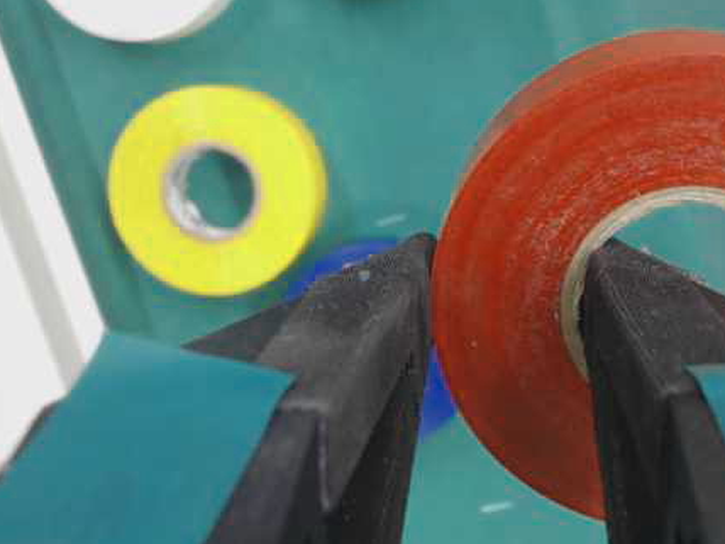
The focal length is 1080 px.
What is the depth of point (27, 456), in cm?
9.2
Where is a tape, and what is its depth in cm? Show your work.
Position in the image: (205, 260)
Edges: (109, 191), (326, 191)
Apparent span = 326 - 109 = 217 px
Actual span ≈ 7.8 cm
Depth = focal length × actual span / apparent span = 1080 × 7.8 / 217 = 38.8 cm
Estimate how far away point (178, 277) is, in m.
0.39
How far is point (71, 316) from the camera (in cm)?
38.4
